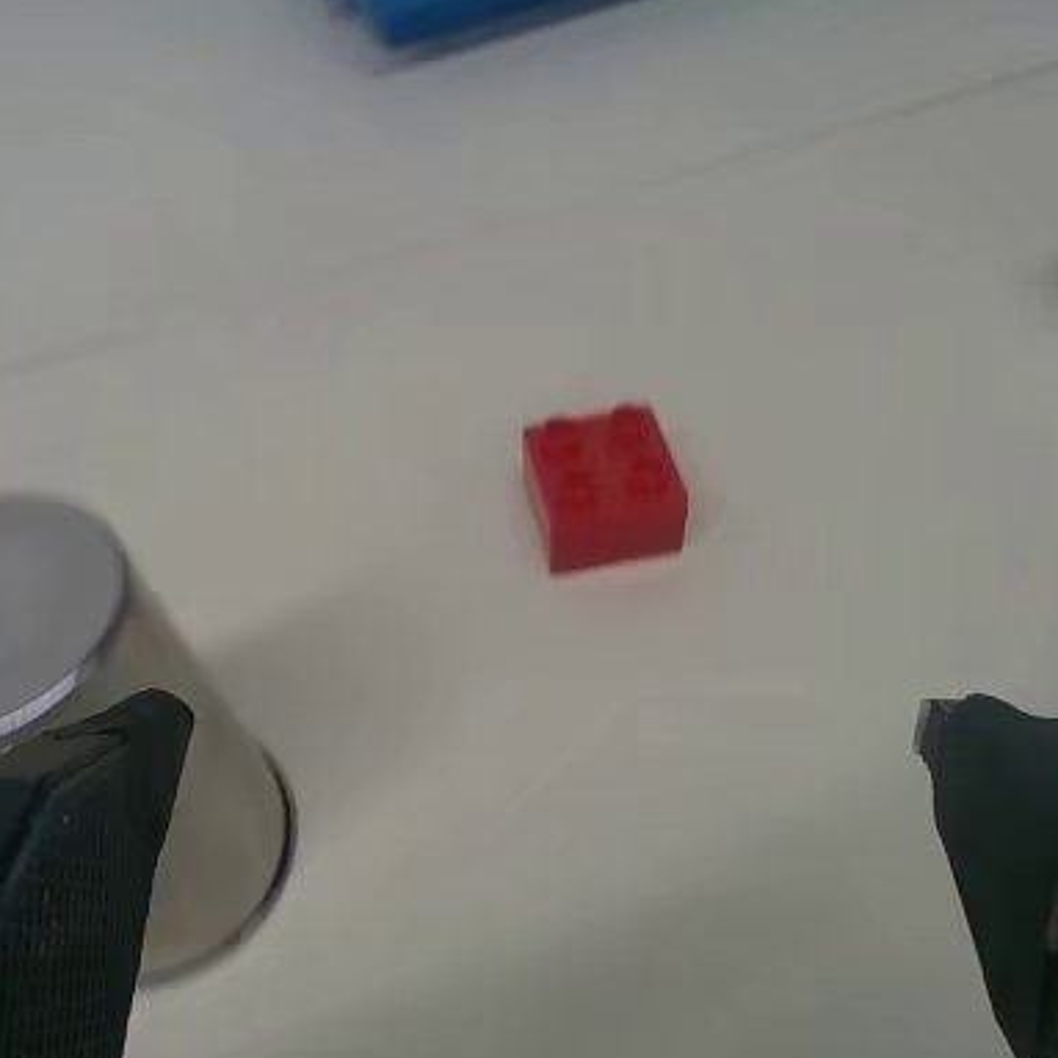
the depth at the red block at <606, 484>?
0.243 metres, roughly.

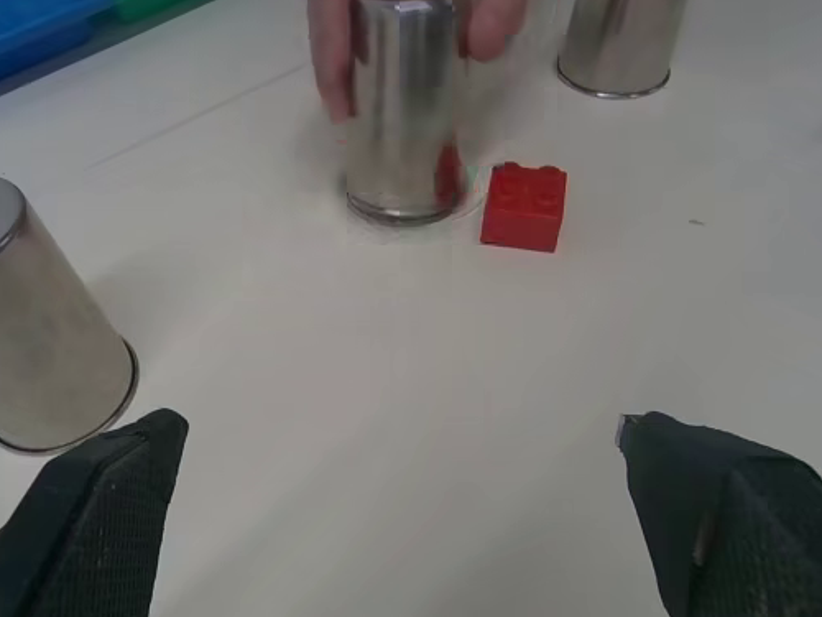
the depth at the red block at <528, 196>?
0.267 metres, roughly.

